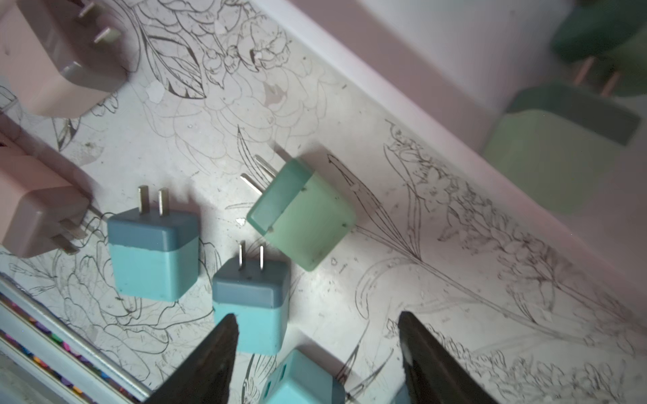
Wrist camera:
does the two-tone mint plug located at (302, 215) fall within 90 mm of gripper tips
yes
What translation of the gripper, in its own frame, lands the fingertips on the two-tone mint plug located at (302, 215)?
left 9 mm, then up 30 mm, then forward 36 mm
